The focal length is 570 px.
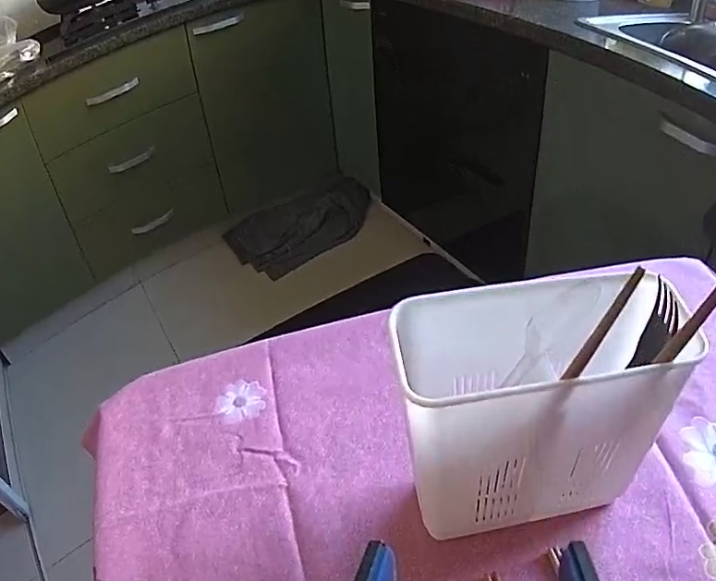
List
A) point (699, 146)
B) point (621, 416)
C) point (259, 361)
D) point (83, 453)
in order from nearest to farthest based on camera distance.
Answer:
point (621, 416) < point (259, 361) < point (699, 146) < point (83, 453)

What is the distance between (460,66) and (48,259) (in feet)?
4.088

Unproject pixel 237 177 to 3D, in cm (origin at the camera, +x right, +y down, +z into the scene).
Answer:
(-39.0, -36.9, 178.2)

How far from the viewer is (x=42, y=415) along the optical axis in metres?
1.441

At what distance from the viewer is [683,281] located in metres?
0.488

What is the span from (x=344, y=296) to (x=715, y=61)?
111.2cm

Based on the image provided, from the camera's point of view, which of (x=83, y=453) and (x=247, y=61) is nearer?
(x=83, y=453)

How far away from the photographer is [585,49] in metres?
0.831

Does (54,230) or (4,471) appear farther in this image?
(54,230)

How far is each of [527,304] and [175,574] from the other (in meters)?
0.286

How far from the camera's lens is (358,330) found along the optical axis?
483 mm

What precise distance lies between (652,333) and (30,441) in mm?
1588

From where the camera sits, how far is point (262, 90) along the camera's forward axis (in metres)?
1.638

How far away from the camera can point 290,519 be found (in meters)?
0.360

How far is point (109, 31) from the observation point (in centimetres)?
134.4

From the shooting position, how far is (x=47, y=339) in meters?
1.670

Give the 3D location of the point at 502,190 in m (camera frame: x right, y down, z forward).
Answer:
(0.308, -0.228, 1.225)

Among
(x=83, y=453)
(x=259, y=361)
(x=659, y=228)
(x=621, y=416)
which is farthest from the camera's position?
(x=83, y=453)

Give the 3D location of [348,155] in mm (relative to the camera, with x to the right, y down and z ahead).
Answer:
(-42, -450, 1864)

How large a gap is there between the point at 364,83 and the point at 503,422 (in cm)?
146.6

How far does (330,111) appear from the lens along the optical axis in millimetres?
1808

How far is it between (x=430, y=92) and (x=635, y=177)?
1.923 feet

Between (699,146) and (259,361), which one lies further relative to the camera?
(699,146)
